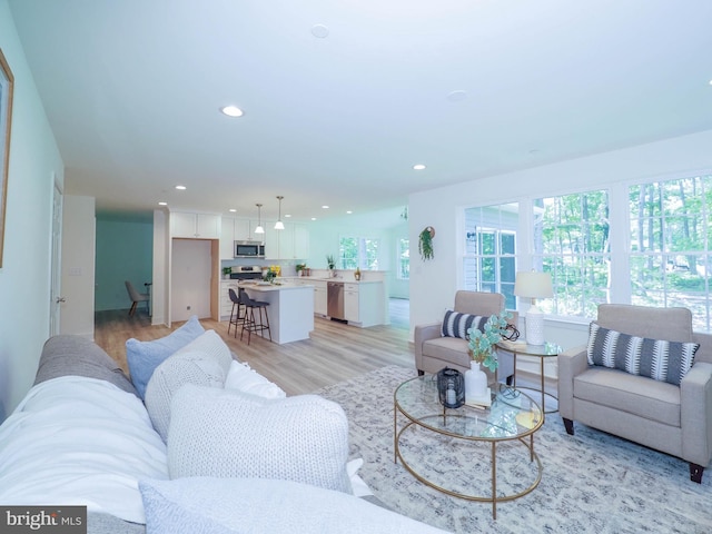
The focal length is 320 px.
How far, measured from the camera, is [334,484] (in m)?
0.76

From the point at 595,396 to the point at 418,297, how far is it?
2930 millimetres

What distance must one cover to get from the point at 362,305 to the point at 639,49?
551 centimetres

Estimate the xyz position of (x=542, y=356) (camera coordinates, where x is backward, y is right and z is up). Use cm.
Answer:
(-264, 154, -74)

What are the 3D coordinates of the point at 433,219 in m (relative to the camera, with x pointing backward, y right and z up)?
(-4.96, 1.20, 0.73)

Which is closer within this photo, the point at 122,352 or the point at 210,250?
the point at 122,352

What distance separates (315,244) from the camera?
9461mm

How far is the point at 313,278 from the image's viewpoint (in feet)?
26.6

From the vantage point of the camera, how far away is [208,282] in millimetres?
7719

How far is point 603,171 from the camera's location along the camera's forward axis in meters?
3.38

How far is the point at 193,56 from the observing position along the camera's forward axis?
1765mm

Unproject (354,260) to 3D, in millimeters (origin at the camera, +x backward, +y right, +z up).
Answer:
(-10500, -55, 201)

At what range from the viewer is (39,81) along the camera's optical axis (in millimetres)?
2018

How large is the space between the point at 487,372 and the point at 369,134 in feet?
8.48

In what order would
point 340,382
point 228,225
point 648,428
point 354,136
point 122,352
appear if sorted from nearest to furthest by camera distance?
point 648,428
point 354,136
point 340,382
point 122,352
point 228,225

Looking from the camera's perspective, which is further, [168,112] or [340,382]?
[340,382]

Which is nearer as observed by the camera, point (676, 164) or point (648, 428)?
point (648, 428)

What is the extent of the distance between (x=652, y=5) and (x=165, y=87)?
2.64m

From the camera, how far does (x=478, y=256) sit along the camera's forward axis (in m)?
4.48

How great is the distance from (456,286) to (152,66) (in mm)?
4074

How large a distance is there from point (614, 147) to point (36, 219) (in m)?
5.01

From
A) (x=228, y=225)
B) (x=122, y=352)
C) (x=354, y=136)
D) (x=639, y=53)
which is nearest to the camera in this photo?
(x=639, y=53)

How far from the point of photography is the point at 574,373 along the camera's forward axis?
2.52 meters
